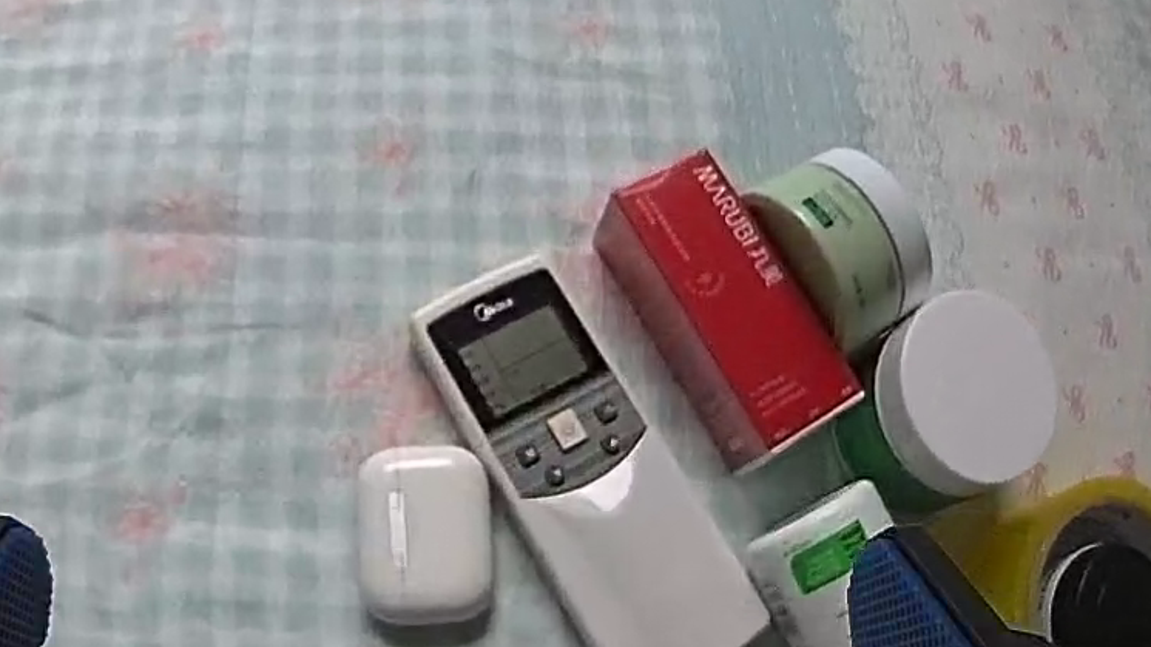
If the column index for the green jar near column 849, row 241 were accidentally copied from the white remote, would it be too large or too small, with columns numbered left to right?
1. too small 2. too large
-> 1
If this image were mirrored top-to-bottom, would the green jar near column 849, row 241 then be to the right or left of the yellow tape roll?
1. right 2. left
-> 2
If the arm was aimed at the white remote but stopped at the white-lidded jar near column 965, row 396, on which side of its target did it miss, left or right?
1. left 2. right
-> 2
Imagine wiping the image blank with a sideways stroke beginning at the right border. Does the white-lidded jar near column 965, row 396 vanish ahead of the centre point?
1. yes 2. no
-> 1
